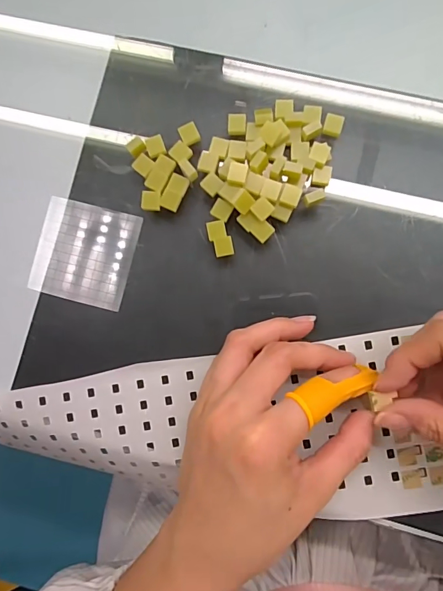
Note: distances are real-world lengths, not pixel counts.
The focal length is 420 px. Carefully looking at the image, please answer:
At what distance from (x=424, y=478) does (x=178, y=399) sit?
140mm

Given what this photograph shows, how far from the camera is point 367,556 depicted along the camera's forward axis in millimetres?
319

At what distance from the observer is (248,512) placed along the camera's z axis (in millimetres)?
182

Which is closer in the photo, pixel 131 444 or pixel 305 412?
pixel 305 412

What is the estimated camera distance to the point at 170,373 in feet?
0.79

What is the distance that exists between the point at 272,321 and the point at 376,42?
3.437 feet

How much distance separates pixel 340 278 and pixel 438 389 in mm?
78

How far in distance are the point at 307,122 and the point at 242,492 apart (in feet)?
0.64

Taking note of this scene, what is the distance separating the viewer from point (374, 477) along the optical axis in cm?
22.8

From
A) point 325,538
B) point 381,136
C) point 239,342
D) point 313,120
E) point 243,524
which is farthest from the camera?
point 381,136

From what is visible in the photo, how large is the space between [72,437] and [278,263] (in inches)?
6.19

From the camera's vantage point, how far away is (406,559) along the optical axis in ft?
1.04

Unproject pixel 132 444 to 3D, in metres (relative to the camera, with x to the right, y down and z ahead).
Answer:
(-0.051, 0.085, 0.239)

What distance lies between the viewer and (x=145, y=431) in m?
0.24

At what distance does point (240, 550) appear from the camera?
187 millimetres

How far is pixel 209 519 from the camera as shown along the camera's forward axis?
0.633 ft

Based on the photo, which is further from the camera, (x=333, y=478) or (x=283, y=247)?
(x=283, y=247)

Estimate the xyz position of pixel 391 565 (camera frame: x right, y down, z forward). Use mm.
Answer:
(130, 206, 319)

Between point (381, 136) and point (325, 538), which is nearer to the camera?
point (325, 538)

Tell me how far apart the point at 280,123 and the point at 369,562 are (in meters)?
0.32

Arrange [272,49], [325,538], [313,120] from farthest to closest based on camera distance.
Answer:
[272,49] → [325,538] → [313,120]

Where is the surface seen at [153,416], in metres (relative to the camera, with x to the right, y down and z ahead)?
(-0.039, 0.069, 0.239)

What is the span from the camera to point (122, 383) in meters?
0.24
